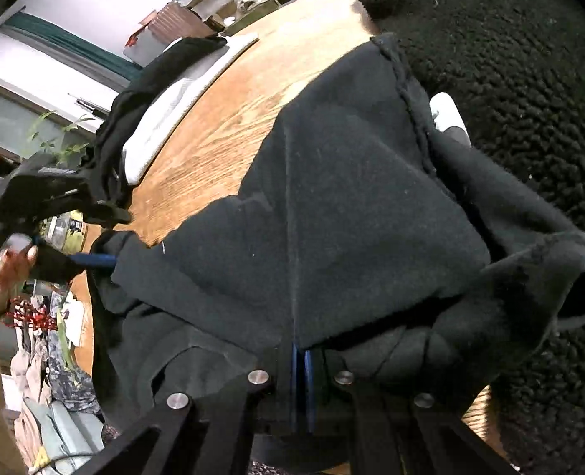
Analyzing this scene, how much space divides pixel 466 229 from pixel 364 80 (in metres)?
0.110

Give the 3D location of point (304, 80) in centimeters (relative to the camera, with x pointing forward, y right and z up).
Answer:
(22.6, 1.2, 16.1)

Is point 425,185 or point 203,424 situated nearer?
point 203,424

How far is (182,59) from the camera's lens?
34.1 cm

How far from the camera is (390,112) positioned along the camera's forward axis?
0.423 ft

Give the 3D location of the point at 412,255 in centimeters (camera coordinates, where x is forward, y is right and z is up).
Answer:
(9.9, 5.0, -0.7)

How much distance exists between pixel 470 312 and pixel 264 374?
0.278 feet

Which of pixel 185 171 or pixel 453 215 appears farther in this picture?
pixel 185 171

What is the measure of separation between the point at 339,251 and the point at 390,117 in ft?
0.276

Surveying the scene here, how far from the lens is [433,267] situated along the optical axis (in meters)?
0.094

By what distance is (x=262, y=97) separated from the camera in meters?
0.254

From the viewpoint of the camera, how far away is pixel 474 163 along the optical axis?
0.093 m

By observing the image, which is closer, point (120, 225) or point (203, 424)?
point (203, 424)

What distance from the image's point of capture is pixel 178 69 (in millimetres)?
351

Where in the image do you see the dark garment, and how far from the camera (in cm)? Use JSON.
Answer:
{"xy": [334, 218], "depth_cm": 12.2}

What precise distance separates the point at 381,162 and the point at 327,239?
47mm

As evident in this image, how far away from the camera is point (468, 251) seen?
0.089 meters

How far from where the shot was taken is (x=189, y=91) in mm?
367

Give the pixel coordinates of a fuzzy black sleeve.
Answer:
[522, 93]
